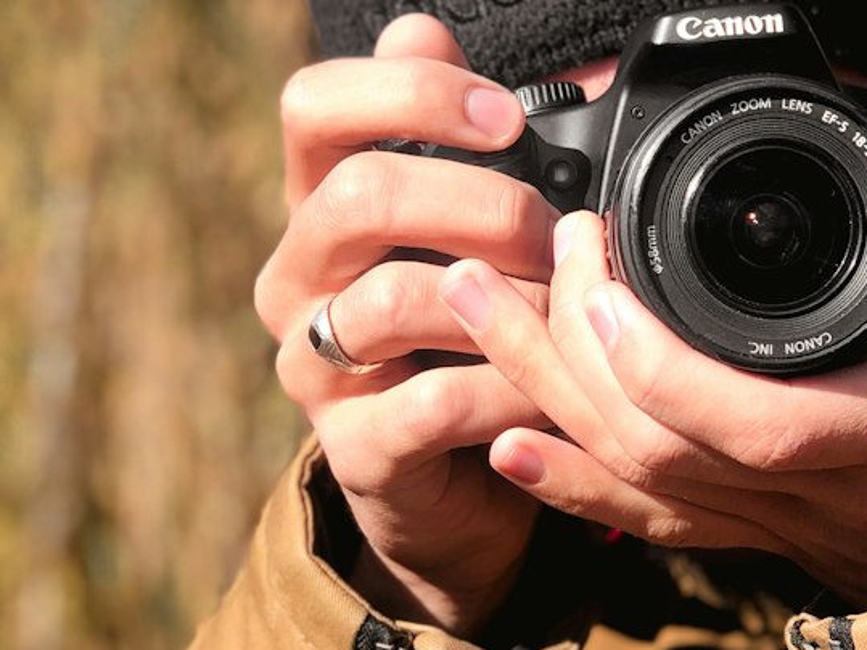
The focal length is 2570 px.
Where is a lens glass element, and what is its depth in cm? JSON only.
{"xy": [772, 227], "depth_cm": 63.6}
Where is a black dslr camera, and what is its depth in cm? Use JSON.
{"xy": [739, 189], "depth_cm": 63.8}
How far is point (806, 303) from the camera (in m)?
0.62
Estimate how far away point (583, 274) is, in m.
0.63
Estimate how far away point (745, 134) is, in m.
0.63
